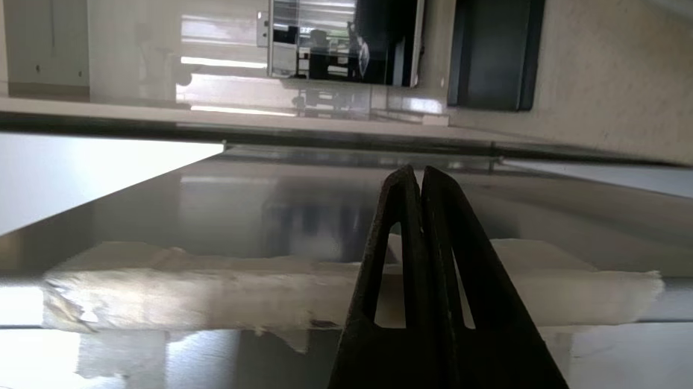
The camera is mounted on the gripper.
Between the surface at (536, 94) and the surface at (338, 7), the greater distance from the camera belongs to the surface at (338, 7).
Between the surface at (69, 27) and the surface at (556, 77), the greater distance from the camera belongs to the surface at (69, 27).
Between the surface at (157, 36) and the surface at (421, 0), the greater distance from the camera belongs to the surface at (157, 36).
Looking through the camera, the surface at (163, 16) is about 116 cm away.
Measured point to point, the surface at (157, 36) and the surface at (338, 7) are 54 cm apart.
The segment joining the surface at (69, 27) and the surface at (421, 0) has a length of 75 cm.
